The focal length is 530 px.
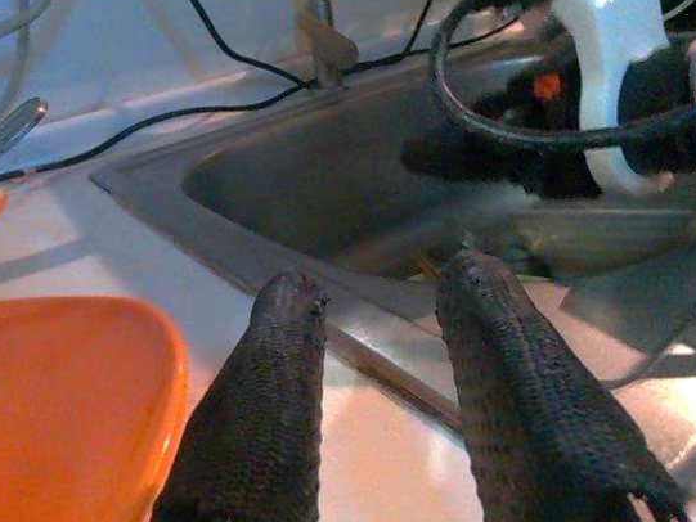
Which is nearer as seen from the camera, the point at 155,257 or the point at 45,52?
the point at 155,257

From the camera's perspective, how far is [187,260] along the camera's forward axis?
254 millimetres

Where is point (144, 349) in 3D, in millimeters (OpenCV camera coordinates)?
(-60, 26, 151)

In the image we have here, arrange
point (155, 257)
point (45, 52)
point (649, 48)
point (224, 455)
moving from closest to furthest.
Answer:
point (224, 455)
point (649, 48)
point (155, 257)
point (45, 52)

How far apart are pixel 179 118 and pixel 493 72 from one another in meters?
0.35

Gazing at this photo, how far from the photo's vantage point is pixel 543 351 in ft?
0.22

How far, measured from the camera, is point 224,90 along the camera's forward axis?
1.678 ft

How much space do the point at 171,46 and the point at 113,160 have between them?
0.13 meters

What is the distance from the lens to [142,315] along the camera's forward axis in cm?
16.0

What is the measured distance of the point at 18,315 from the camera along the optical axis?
178mm

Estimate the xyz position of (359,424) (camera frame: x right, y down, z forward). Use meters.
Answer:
(0.003, 0.045, 0.142)

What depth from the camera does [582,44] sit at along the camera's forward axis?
18.9 centimetres

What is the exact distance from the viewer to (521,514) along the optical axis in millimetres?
62

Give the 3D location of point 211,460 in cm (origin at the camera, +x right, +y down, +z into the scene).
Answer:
(-1.6, 2.3, 5.8)

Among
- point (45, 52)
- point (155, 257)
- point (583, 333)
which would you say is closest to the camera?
point (583, 333)

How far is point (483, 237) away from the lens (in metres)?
0.57

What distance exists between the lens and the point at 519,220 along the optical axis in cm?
51.4

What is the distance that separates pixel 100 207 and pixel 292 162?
181 mm

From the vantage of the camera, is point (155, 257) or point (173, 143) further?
point (173, 143)

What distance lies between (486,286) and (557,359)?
2.1cm

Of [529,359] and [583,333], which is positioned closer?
[529,359]

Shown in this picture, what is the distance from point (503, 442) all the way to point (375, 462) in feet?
0.24

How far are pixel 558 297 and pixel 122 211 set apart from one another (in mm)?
274
